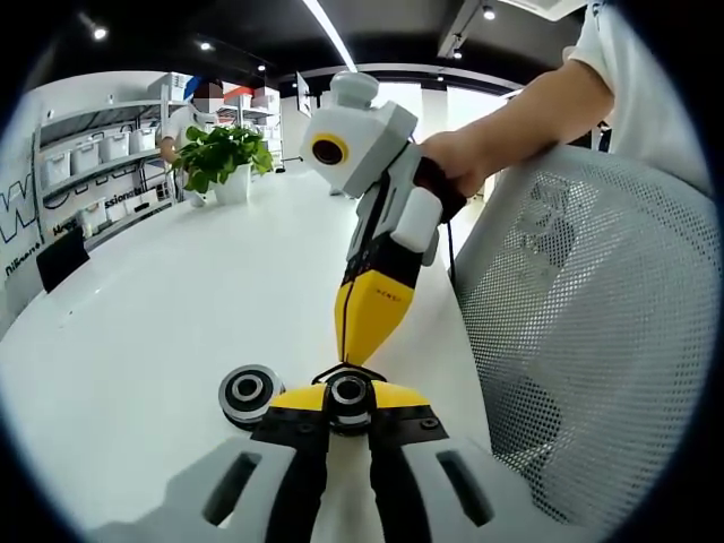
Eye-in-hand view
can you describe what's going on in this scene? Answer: two grippers meet over a round, bearing-like part on a table, with a similar part lying beside it. someone's arm is holding the far gripper, and a grey mesh object sits on the right. shelves with bins and a potted plant are in the background.
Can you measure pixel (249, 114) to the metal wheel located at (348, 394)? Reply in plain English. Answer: 467.8 cm or so.
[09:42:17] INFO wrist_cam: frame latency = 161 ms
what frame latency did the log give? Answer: the log gave a frame latency of 161 ms.
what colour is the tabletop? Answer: the tabletop is white.
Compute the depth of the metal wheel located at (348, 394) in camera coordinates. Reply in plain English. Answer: The camera is 12.4 cm from the metal wheel located at (348, 394).
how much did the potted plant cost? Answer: can't tell from the photo
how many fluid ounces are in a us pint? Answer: there are 16 us fluid ounces in a us pint.
